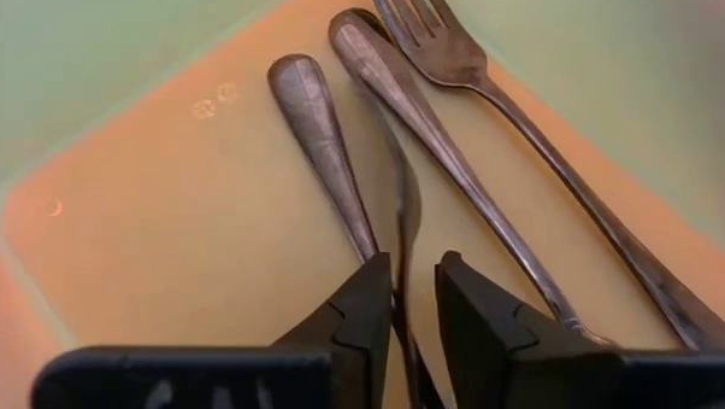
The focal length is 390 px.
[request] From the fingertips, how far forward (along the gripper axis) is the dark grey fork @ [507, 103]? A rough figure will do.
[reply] about 4 centimetres
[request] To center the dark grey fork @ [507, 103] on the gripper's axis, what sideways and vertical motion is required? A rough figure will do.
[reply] right 3 centimetres; up 4 centimetres
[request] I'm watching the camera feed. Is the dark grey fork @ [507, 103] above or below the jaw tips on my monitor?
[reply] above
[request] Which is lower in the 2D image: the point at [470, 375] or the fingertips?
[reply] the point at [470, 375]
